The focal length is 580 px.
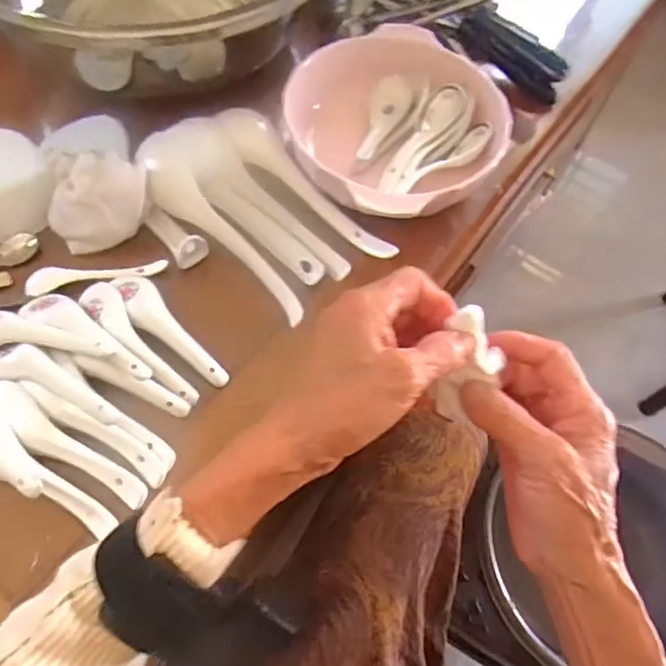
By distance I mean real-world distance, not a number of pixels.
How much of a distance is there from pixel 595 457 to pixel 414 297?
117 mm

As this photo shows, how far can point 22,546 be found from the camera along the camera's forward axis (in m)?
0.364

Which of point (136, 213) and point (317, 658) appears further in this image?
point (136, 213)

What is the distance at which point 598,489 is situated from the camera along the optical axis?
0.276m

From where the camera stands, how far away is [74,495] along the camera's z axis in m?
0.371

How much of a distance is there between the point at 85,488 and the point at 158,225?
22.3cm

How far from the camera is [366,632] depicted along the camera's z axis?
414mm

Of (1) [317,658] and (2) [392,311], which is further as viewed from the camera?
(1) [317,658]

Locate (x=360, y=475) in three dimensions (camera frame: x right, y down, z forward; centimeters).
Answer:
(2.1, 11.0, 44.7)

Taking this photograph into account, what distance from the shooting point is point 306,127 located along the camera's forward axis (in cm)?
53.8

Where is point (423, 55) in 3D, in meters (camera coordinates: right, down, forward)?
(0.085, -0.263, 0.550)

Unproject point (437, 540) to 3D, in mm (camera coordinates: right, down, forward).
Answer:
(80, 160, 448)

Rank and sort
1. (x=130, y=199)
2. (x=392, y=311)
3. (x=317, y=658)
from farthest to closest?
(x=130, y=199) > (x=317, y=658) > (x=392, y=311)

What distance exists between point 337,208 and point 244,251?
0.298ft

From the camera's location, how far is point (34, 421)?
379mm

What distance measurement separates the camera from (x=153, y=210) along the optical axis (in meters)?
0.485

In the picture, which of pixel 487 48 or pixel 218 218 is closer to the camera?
pixel 218 218

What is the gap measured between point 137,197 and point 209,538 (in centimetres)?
29.8

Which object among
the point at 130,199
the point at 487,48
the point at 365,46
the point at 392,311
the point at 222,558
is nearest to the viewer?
the point at 222,558

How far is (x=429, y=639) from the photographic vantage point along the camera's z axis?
490 millimetres

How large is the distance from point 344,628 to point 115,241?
0.344 m

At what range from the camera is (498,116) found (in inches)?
20.34

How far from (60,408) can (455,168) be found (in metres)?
0.393
